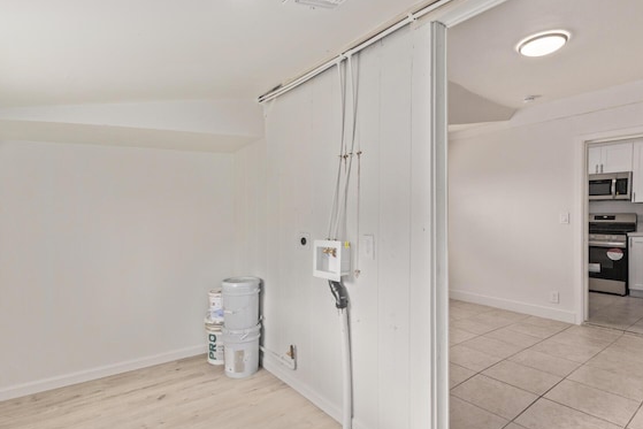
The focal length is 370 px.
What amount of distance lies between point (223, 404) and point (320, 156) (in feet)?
6.12

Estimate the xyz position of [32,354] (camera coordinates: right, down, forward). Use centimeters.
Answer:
(-222, 108, 284)

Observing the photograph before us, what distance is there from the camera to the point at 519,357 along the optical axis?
3.33 m

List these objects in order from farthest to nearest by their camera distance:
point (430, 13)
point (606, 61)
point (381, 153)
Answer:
point (606, 61)
point (381, 153)
point (430, 13)

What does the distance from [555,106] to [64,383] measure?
18.1 ft

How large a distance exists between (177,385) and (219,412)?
1.95 ft

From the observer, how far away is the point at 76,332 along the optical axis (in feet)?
9.91

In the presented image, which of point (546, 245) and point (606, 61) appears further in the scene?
point (546, 245)

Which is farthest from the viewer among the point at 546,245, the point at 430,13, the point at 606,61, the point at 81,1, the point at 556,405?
the point at 546,245

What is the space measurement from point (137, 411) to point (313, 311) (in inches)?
54.1

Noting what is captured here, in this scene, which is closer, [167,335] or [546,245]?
[167,335]

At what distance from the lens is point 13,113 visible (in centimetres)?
236

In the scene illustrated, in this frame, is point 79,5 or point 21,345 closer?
point 79,5

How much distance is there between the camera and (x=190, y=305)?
3.55 m

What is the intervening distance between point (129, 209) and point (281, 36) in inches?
85.3

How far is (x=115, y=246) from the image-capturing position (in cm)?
321

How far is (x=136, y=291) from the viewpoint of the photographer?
3.29 meters

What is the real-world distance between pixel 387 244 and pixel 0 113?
2.51 m

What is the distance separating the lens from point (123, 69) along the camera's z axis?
2036 mm

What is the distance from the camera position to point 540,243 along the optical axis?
14.7 ft

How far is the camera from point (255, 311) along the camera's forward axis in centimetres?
318

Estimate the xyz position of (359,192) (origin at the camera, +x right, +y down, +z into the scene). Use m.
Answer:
(0.23, -0.13, 2.26)

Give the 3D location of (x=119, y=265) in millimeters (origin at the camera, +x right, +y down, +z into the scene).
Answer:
(-1755, 440, 3223)
